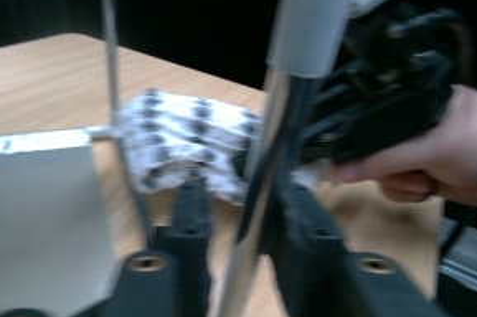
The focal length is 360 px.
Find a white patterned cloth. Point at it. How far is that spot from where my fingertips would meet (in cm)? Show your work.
Where the fingertips would meet: at (235, 212), depth ≈ 11.4 cm
White patterned cloth: at (185, 134), depth ≈ 23.4 cm
Forward = object depth - fingertip depth = 23.4 - 11.4 = 12.0 cm
Right of the fingertips ≈ -2.2 cm
Down from the fingertips ≈ -4.3 cm
Distance = √(forward² + right² + down²) = √(12.0² + (-2.2)² + (-4.3)²) = 12.9 cm
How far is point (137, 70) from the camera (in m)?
0.510
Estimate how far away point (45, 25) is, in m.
2.022
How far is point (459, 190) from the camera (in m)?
0.239
